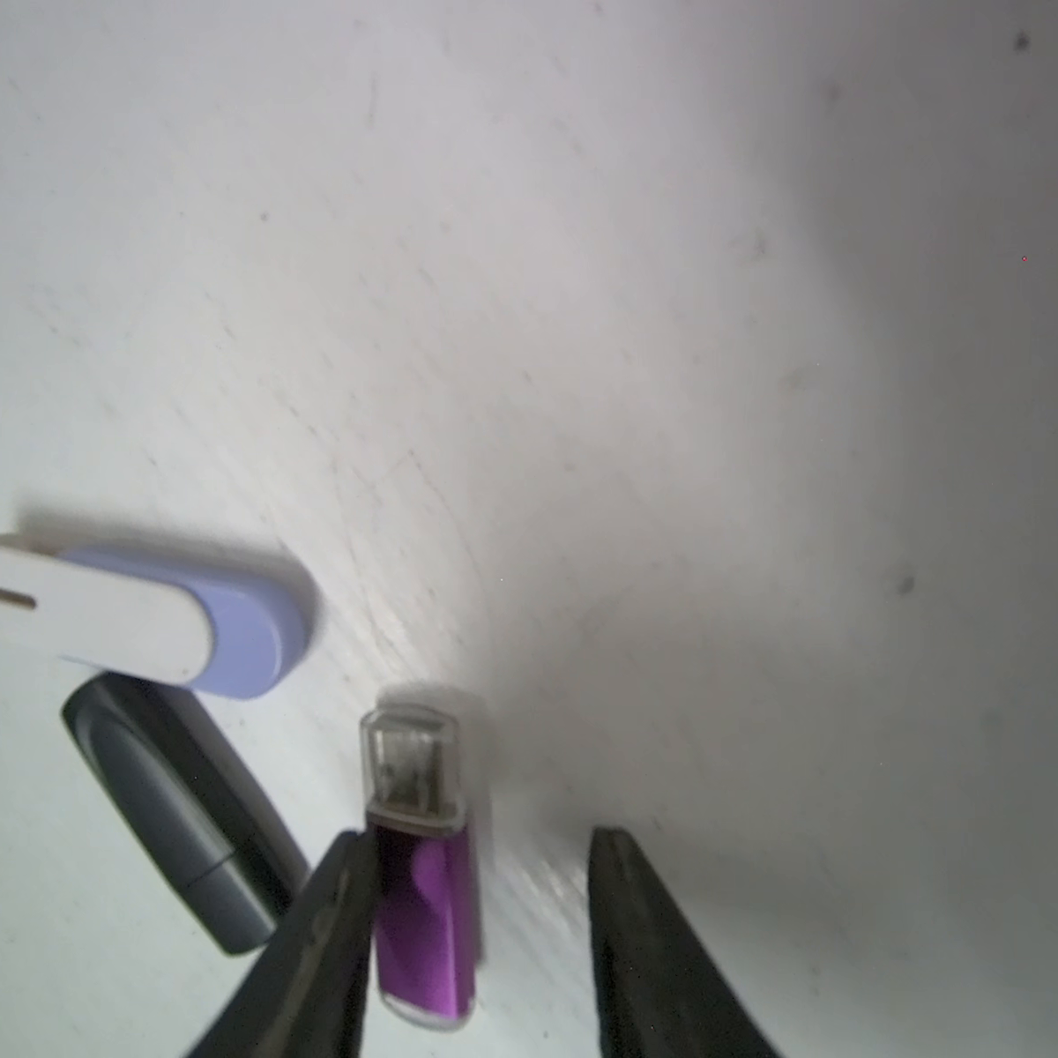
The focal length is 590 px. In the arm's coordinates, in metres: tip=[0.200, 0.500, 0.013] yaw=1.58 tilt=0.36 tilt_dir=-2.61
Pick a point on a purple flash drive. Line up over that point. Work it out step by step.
Purple flash drive: pixel (411, 740)
Where the gripper would land: (472, 865)
Gap right in the picture ~ -0.009 m
Gap up in the picture ~ 0.020 m
Picture right, in the arm's axes = (cos(yaw), sin(yaw)) = (cos(1.58), sin(1.58)) = (-0.009, 1.000)
Picture up, in the arm's axes = (-sin(yaw), cos(yaw)) = (-1.000, -0.009)
Move = gap right * picture right + gap up * picture up = -0.009 * (-0.009, 1.000) + 0.020 * (-1.000, -0.009) = (-0.020, -0.009) m
New position = tip + move = (0.200, 0.500) + (-0.020, -0.009) = (0.180, 0.491) m
Length of the move = sqrt((-0.020)**2 + (-0.009)**2) = 0.022 m
Lined up already (within 0.02 m)? 0.022 >= 0.02, so no
